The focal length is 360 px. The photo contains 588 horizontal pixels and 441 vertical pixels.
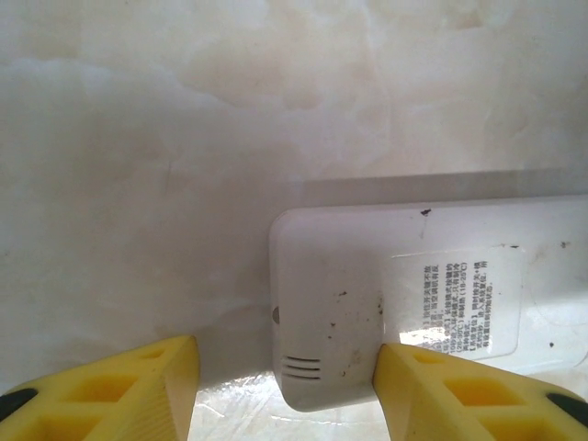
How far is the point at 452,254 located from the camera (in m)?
0.092

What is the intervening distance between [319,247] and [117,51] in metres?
0.066

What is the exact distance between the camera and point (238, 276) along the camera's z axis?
0.098 metres

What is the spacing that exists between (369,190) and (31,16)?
0.092m

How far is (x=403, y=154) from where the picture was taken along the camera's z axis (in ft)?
0.344

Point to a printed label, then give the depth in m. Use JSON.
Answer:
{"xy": [454, 303], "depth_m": 0.094}

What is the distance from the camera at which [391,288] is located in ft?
0.291

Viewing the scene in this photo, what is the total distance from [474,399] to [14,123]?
0.116 m

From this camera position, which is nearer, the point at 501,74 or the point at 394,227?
the point at 394,227

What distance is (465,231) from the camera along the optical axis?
92 mm

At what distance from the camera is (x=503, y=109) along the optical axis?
0.363 feet

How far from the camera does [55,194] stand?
86 millimetres

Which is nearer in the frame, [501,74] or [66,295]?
[66,295]

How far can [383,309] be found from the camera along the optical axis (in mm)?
89

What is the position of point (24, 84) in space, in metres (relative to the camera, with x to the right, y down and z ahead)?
(-0.060, -0.032, 0.081)

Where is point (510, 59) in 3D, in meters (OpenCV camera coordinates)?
(0.068, -0.050, 0.109)
